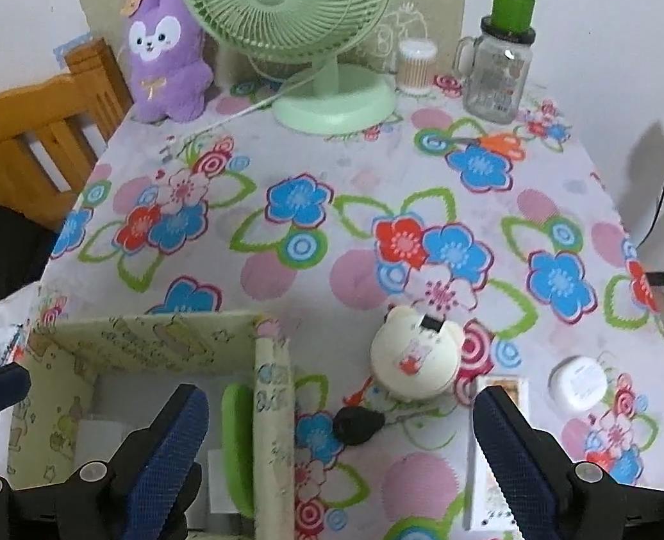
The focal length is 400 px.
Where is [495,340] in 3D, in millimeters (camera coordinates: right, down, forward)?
(140, 60, 315)

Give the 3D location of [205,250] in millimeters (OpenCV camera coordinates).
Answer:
(-130, -21, 393)

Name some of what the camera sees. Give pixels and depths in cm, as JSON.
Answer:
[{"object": "round cream case", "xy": [416, 359], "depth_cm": 30.5}, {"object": "table", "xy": [375, 494], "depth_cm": 25.5}]

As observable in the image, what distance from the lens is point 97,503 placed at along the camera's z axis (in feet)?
0.20

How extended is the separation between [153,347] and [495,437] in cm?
24.1

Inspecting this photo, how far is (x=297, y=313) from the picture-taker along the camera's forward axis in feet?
1.13

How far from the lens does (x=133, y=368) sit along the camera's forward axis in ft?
0.94

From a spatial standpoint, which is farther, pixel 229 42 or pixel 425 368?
pixel 229 42

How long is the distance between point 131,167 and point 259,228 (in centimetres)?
24.2

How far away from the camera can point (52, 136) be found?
1.978 ft

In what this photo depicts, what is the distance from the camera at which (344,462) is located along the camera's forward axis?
0.27 metres

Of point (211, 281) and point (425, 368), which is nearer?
point (425, 368)

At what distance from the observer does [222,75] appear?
1.923 ft

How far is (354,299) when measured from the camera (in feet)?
1.15

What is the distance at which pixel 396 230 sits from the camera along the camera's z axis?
0.39 meters

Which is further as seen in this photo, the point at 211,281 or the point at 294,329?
the point at 211,281

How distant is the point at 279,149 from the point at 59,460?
414 millimetres

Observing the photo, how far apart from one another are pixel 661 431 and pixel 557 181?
1.029 feet
